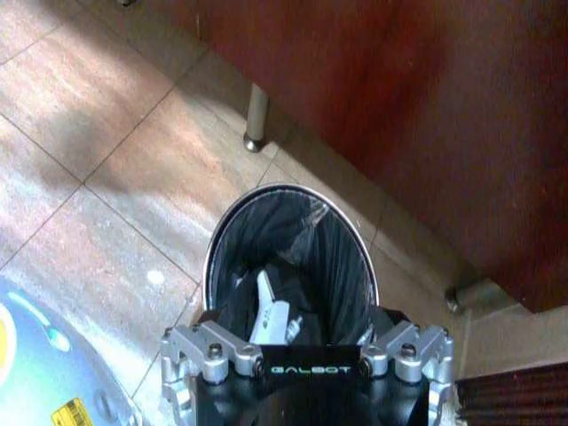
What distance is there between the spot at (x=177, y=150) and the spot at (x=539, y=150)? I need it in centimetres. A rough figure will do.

Roughly 74 centimetres.

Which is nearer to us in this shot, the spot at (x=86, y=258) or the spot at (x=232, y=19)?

That's the spot at (x=232, y=19).

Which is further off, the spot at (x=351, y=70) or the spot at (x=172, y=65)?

The spot at (x=172, y=65), I'd say.

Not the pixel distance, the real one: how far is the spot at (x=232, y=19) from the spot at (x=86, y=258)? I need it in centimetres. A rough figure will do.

Best guess: 49 centimetres.

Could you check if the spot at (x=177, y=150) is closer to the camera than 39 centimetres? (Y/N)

N.

